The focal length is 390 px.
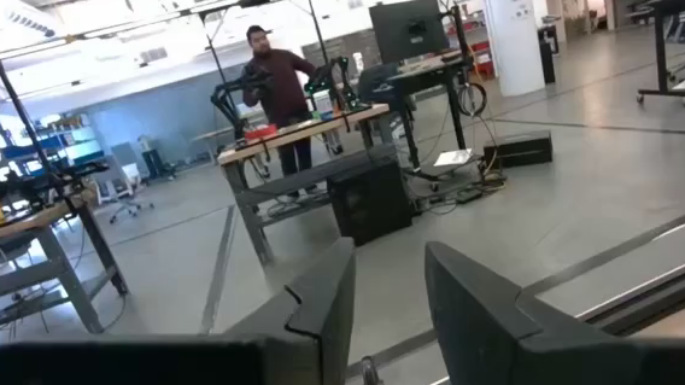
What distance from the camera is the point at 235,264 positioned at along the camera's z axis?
9.548 feet

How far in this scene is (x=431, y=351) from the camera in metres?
1.576

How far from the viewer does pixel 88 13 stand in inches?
178.12

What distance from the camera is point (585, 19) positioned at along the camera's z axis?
214.41 inches

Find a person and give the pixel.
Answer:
(273, 81)

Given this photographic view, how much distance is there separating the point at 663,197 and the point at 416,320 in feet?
5.047

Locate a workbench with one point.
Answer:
[297, 129]

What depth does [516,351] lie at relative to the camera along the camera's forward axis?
5.7cm

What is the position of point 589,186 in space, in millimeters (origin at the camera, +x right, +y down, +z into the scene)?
(1569, -39, 2419)

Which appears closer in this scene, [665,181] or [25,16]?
[665,181]

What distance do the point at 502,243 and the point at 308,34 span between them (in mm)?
3226

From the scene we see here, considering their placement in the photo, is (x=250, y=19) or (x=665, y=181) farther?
(x=250, y=19)

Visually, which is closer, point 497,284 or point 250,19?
point 497,284

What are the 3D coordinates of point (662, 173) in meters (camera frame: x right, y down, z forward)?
(1.951, -0.118, 2.294)

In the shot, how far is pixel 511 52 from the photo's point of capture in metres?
4.342

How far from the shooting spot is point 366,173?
2505mm

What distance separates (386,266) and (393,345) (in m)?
0.667

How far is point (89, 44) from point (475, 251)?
4876 mm

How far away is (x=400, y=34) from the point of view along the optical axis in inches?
109.99
